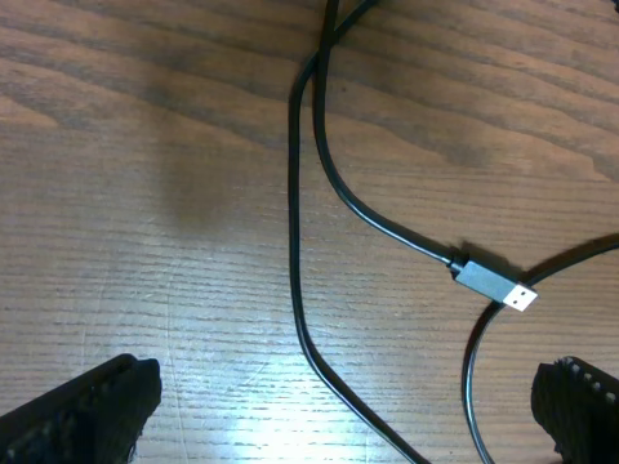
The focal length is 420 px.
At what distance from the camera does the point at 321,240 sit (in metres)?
0.187

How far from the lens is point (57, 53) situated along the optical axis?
0.166m

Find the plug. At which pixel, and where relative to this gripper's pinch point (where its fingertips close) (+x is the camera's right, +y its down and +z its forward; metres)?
(499, 286), offset (0.081, -0.008, 0.095)

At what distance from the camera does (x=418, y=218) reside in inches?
7.48

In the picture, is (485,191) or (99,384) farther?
(485,191)

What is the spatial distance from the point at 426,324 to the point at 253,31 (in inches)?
5.94

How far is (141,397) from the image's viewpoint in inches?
3.92

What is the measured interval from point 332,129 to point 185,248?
0.263 feet

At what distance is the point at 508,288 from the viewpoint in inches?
7.44

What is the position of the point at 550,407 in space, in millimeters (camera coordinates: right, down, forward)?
(56, 41, 93)

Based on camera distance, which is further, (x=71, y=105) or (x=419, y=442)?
(x=419, y=442)

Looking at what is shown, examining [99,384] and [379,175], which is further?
[379,175]

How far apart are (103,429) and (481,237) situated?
168 millimetres

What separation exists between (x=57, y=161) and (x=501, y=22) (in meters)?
0.196

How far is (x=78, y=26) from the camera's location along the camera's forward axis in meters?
0.166

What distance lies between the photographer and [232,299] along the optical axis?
187mm

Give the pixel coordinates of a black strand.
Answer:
(294,193)

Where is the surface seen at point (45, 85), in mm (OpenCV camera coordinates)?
(-99, -56, 168)

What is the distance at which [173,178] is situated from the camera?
17.7 centimetres
